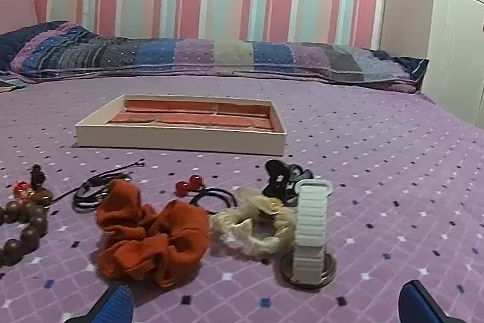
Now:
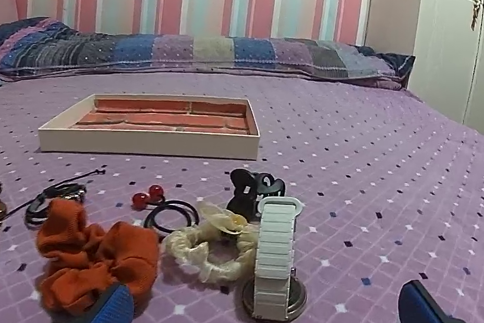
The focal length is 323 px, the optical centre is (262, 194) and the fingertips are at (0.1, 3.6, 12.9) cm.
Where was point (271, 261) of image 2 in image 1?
[310, 231]
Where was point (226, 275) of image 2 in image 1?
[266, 248]
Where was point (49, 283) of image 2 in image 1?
[109, 253]
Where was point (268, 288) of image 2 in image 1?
[306, 254]
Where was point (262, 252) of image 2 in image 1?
[301, 223]
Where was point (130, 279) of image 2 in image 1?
[184, 248]
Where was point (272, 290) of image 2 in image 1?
[310, 257]
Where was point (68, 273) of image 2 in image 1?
[127, 244]
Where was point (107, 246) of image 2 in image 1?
[162, 222]
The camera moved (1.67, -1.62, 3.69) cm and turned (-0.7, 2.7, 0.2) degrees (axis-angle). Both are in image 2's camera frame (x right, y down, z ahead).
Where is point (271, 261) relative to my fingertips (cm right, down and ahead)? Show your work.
Match in image 1: (310, 231)
Lens distortion: small
Corrected for the turn = (310, 231) rotated by (0.7, -2.7, -0.2) degrees = (295, 227)
Shift in y = 227 - 261 = -34 px
Pixels from centre = 227 - 194 = 33 px
Depth = (focal length * move down - pixels from centre * move ahead) / shift = (323 * (-1.62) - 33 * 3.69) / (-34) = (-523.26 - 121.77) / (-34) = -645.03 / (-34) = 19.0 cm
Right of the camera = (x - centre x) * depth / focal length = (271 - 262) * 19.0 / 323 = 0.5 cm
Down from the camera = (y - centre y) * depth / focal length = (261 - 194) * 19.0 / 323 = 3.9 cm
From the fingertips = (right, down, depth) - fingertips = (0.5, 3.9, 19.0) - (0.1, 3.6, 12.9) = (0.4, 0.3, 6.1) cm
Between the fingers? no
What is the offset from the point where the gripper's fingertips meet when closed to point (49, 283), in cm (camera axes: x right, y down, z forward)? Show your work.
Match in image 1: (109, 253)
Lens distortion: too large to triangulate
Depth by eye ≈ 16.9 cm
Right of the camera ≈ -13.7 cm
Down from the camera ≈ 5.7 cm
From the fingertips = (right, down, depth) - fingertips = (-13.7, 5.7, 16.9) - (0.1, 3.6, 12.9) = (-13.8, 2.1, 4.0) cm
Between the fingers? no
